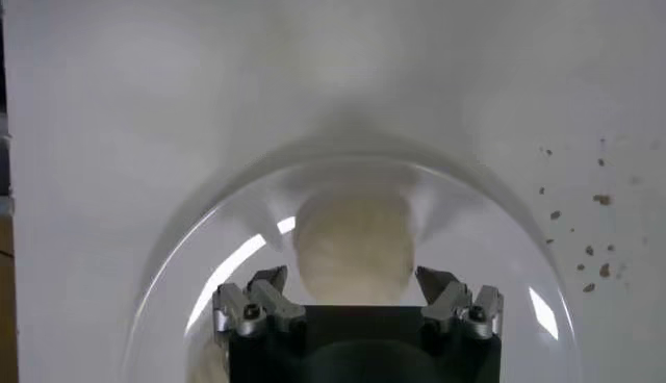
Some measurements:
Depth reading at the surface at (x=509, y=318), in inches? Digits only.
10.1
From the camera, how far is the surface at (x=610, y=338), in inches? Digits only.
10.4
How far would I have to move to get from the surface at (x=559, y=345) to the surface at (x=62, y=301) in a straight line, in inches? Digits only.
14.5
Guess how far the surface at (x=559, y=345) is from the lens. Give it in inches. Digits only.
10.1
Please tell me the depth of the surface at (x=270, y=46) as seen from the camera. Give it in inches. Digits only.
9.9
Would you say the surface at (x=557, y=51) sits under 4.9 in away from the camera?
no
What is the distance between the camera and the surface at (x=52, y=172), in inches? Digits only.
9.6
